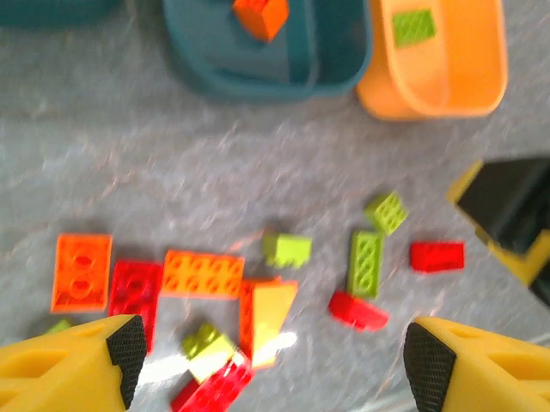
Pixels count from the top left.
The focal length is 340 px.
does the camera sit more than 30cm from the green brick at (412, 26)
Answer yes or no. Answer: yes
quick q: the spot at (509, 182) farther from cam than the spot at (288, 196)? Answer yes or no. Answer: no
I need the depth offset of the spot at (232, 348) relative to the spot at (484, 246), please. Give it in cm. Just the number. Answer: -18
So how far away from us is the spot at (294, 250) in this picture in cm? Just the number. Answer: 28
